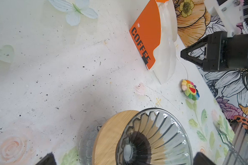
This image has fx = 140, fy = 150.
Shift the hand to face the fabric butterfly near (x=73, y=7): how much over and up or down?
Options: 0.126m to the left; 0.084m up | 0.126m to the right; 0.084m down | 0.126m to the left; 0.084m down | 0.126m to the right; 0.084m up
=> 0.126m to the left; 0.084m up
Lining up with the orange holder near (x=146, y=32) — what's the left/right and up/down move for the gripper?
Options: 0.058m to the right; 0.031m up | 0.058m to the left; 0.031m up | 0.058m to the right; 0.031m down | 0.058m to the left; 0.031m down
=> 0.058m to the right; 0.031m up
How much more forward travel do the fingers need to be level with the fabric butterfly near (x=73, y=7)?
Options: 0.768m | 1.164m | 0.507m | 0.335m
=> 0.335m
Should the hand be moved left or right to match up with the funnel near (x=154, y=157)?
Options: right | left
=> right
